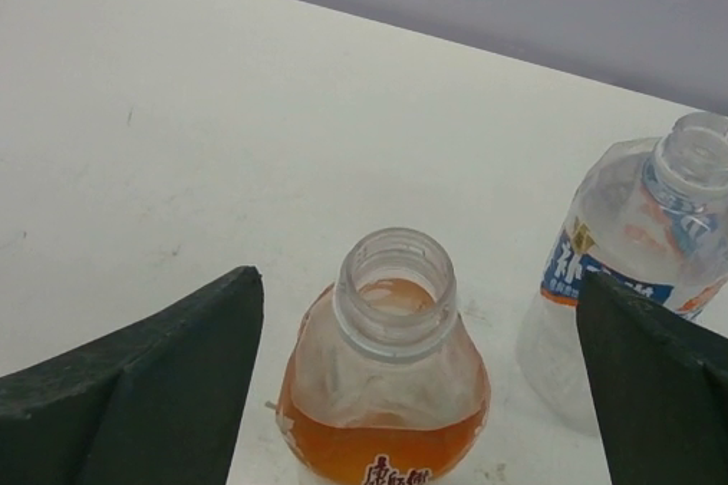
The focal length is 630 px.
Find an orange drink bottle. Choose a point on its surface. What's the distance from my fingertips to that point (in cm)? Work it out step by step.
Where the fingertips would meet: pixel (419, 281), depth: about 14.9 cm
Orange drink bottle: pixel (385, 413), depth: about 16.3 cm
Forward = object depth - fingertip depth = 16.3 - 14.9 = 1.4 cm
Right of the fingertips: about -0.9 cm
Down from the fingertips: about 3.7 cm
Total distance = sqrt(forward^2 + right^2 + down^2) = sqrt(1.4^2 + (-0.9)^2 + 3.7^2) = 4.1 cm
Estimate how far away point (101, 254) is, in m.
0.389
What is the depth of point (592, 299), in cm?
13.9
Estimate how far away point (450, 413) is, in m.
0.170
